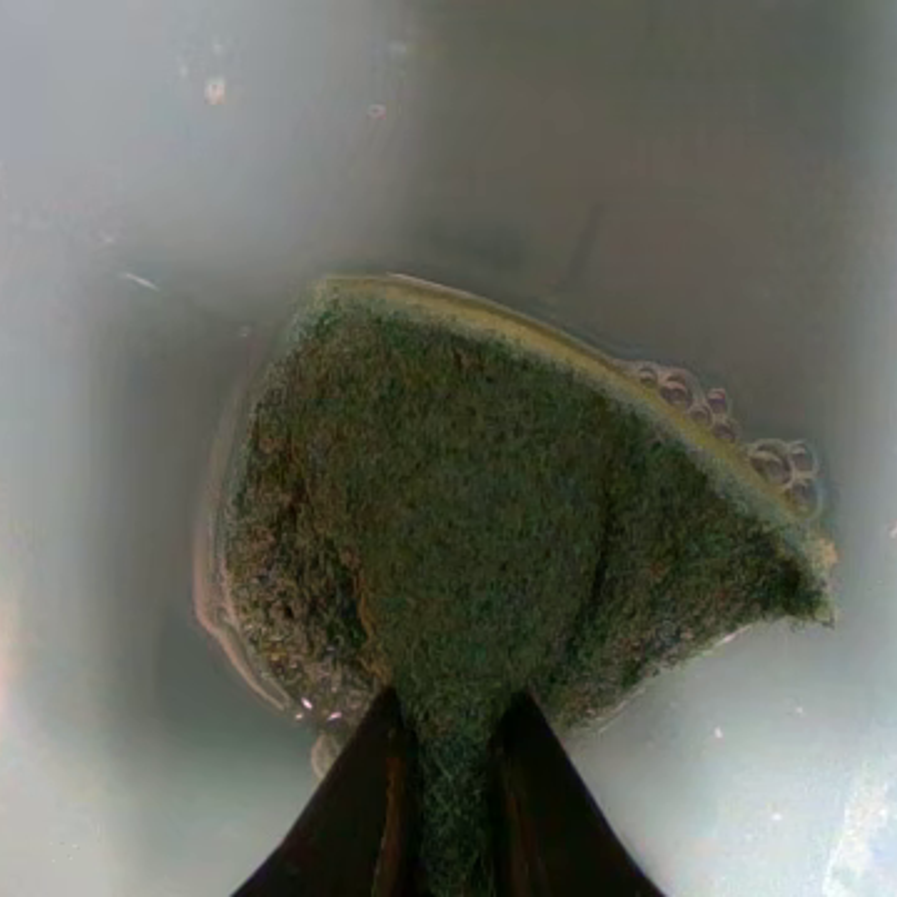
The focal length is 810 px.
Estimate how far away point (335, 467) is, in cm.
9.3
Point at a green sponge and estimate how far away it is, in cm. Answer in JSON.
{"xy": [497, 499], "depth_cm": 9.0}
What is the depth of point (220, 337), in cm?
9.5
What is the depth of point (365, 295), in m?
0.093
